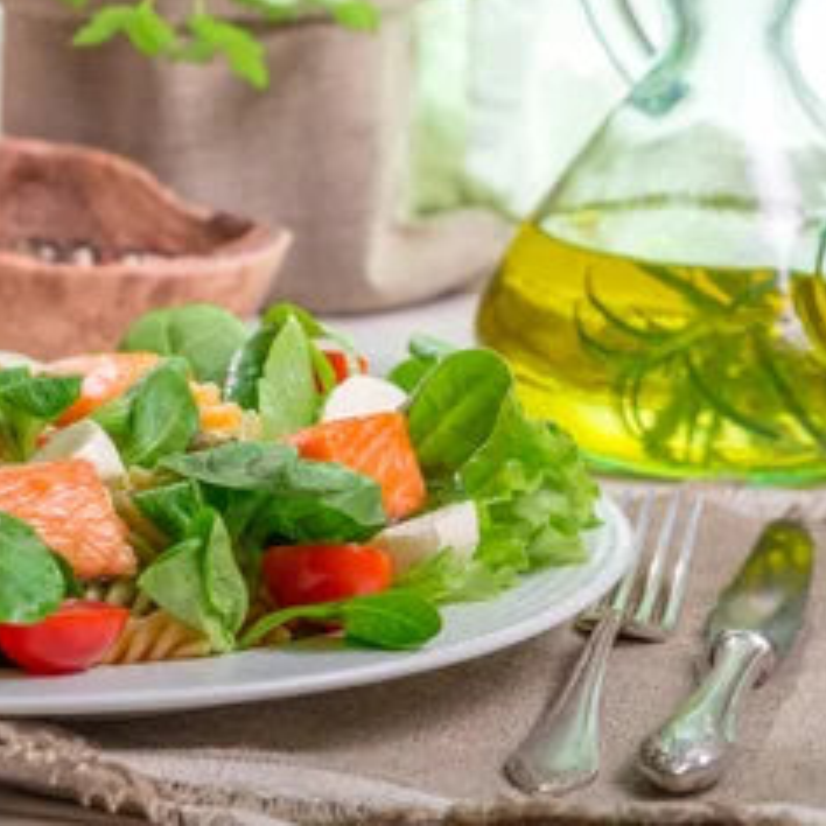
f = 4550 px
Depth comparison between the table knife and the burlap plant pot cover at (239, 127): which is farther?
The burlap plant pot cover lies farther out.
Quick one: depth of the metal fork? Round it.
That's 101 centimeters.
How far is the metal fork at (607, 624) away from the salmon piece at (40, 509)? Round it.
14 centimeters
